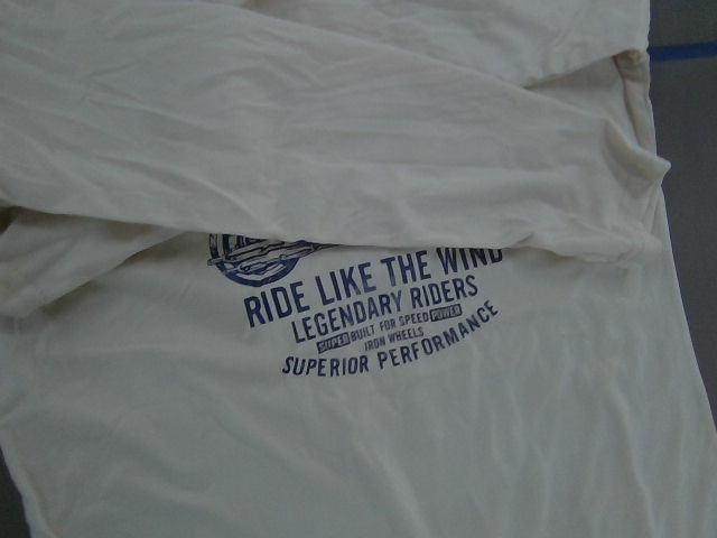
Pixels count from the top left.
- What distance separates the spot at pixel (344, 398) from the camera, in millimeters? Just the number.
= 289
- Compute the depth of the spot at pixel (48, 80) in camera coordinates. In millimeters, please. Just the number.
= 270
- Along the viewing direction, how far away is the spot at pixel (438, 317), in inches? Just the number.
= 11.8
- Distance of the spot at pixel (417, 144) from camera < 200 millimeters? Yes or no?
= no
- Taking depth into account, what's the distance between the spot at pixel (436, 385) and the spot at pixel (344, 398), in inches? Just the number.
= 2.1
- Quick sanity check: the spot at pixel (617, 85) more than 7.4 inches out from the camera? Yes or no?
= yes
